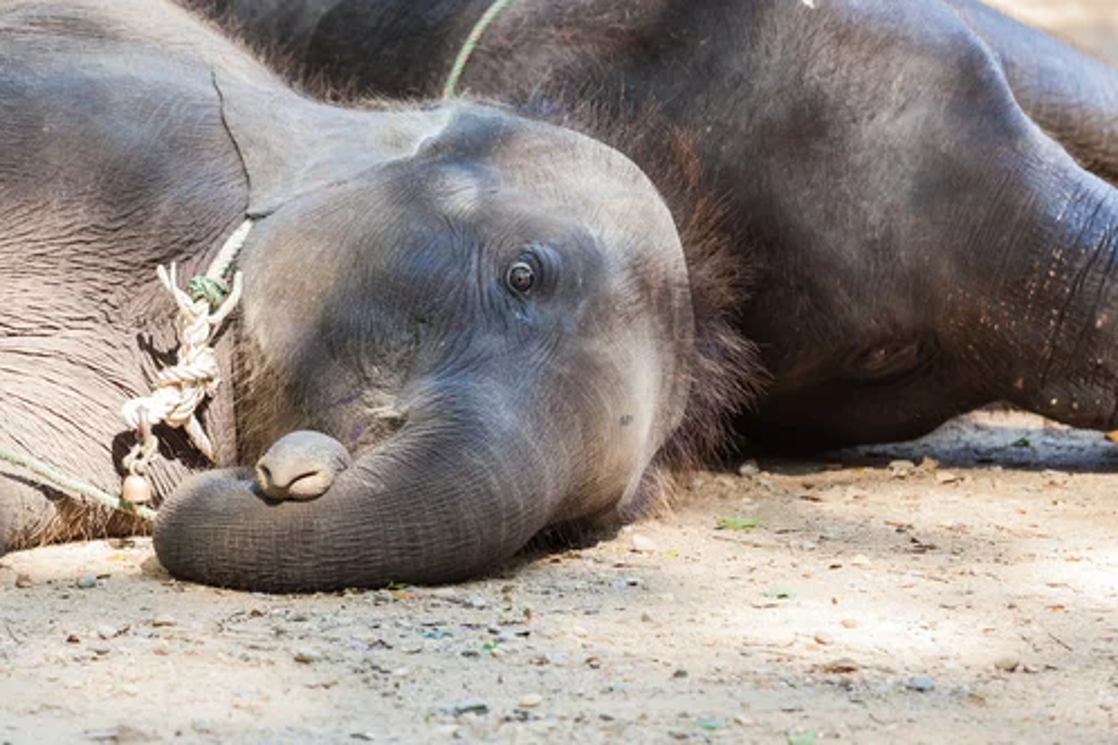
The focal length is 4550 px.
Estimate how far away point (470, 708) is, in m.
5.32
